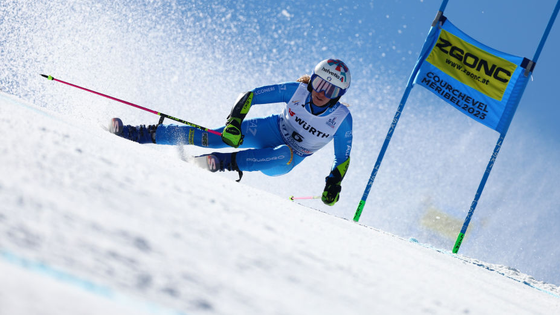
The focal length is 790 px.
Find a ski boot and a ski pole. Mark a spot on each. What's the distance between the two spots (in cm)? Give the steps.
Ski boot: at (219, 162), depth: about 427.3 cm
Ski pole: at (136, 106), depth: about 443.0 cm
Offset in the image plane: about 57.4 cm
Depth offset = 443.0 - 427.3 = 15.7 cm
Distance = sqrt(offset in the image plane^2 + depth offset^2) = sqrt(57.4^2 + 15.7^2) = 59.5 cm
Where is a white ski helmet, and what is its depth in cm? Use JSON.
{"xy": [330, 78], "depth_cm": 460.9}
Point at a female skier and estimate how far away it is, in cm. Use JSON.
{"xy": [273, 131], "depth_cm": 471.4}
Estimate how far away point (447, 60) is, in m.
5.43
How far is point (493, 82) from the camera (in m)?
5.37
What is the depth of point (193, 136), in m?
4.43
